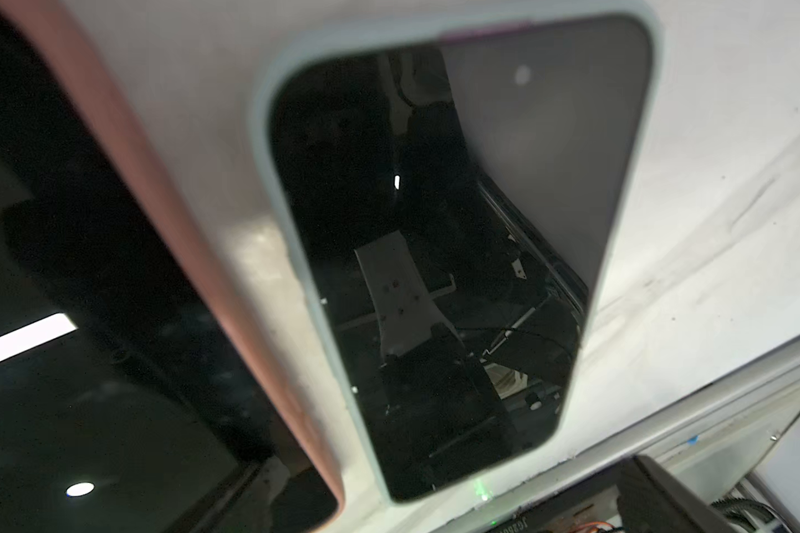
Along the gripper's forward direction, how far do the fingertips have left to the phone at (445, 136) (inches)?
0.6 inches
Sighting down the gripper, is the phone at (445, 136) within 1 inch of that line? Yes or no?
No
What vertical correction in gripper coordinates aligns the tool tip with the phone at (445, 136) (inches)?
Up: 3.0 inches
